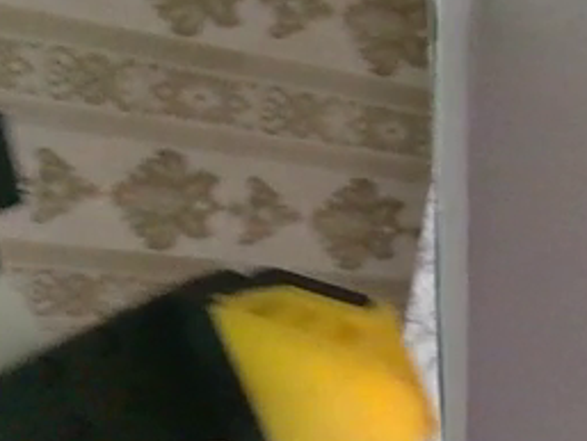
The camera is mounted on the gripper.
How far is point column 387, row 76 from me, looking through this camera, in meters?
0.649m.
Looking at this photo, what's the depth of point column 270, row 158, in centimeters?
64.0cm.
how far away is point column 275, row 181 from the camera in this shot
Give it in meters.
0.645m.
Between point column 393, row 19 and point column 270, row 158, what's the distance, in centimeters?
13.0cm.
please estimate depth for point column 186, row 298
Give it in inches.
9.1in.
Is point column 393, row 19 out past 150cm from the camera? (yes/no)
No.
